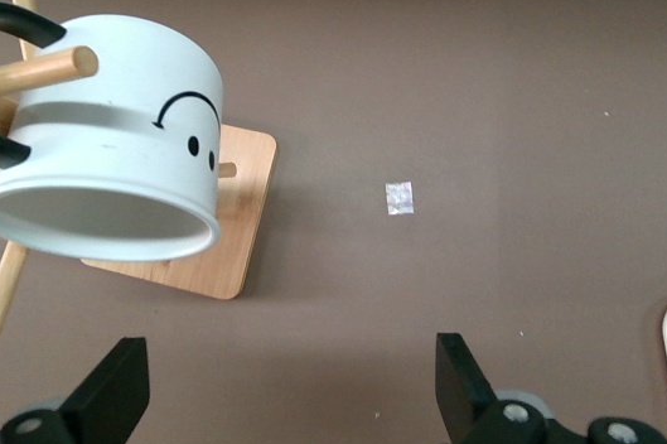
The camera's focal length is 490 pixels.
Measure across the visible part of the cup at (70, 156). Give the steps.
Actual size ≈ 11.2 cm
Endpoints: (60, 254), (85, 17)
Apparent size = sqrt((85 - 60)^2 + (254 - 17)^2) = 238 px
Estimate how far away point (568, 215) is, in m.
0.450
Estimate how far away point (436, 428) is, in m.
0.418
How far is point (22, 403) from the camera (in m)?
0.440
